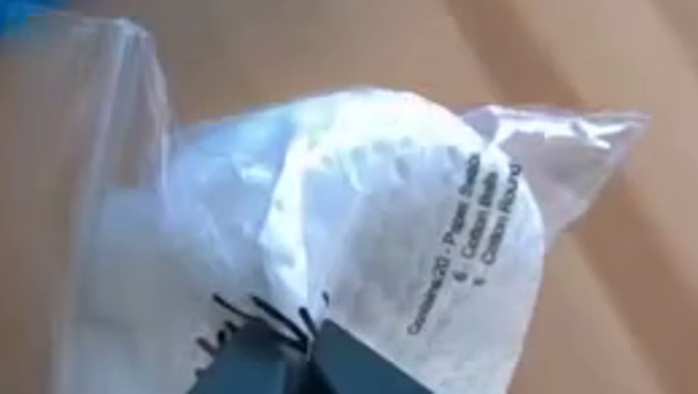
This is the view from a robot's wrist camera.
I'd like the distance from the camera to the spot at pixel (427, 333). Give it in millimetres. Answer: 114 millimetres
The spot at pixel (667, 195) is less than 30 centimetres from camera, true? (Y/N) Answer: Y
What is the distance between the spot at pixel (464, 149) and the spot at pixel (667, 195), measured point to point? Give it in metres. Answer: 0.093 metres
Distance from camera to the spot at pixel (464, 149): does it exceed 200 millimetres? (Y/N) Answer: N
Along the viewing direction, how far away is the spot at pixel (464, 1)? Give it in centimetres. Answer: 19.2 centimetres
